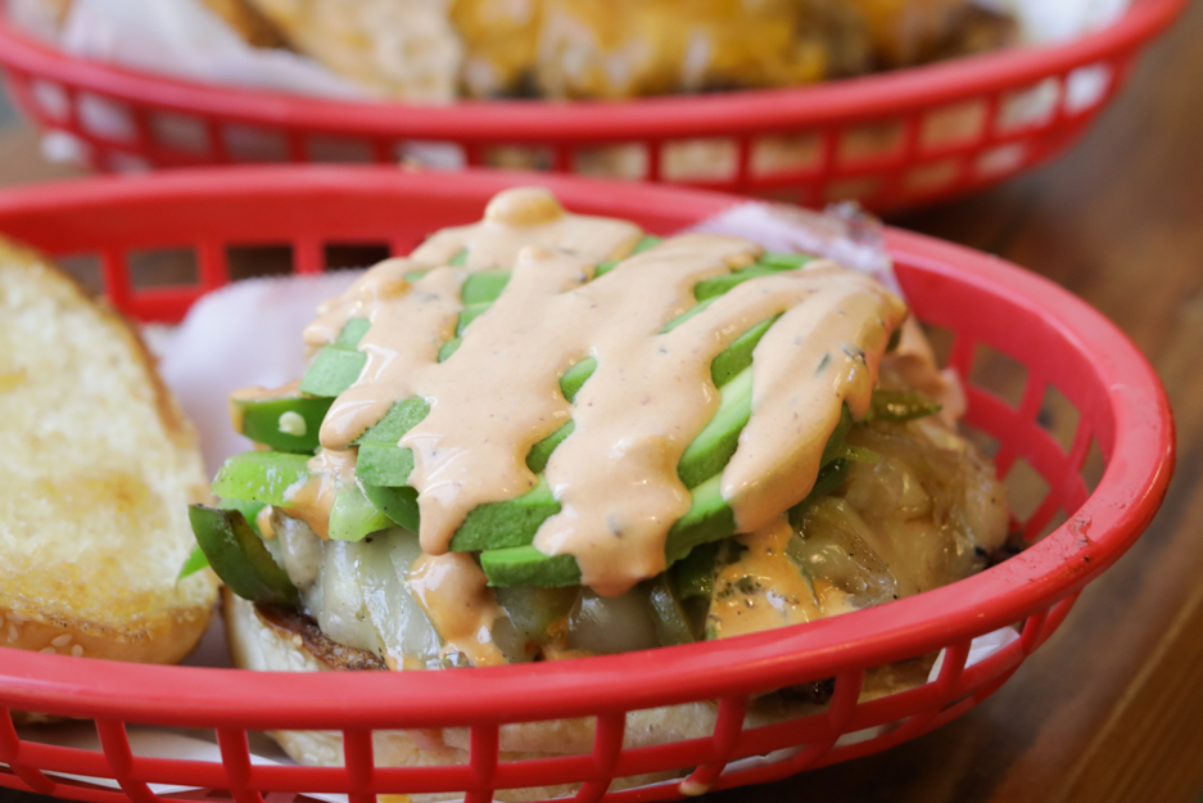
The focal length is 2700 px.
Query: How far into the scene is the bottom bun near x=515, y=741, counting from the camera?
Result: I'd estimate 37.0cm.
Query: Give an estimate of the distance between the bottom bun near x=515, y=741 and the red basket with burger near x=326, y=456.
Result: Roughly 5.0cm.
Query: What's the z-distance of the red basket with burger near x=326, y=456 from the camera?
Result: 38.8cm, roughly.
